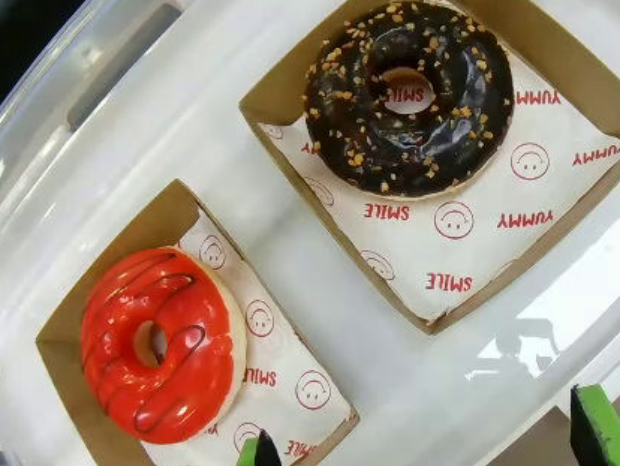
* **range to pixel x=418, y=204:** 22.8 cm.
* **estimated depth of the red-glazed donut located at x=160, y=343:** 25.7 cm.
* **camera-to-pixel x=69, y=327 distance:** 27.6 cm.
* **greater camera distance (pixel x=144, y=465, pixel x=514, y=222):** Pixel x=144, y=465.
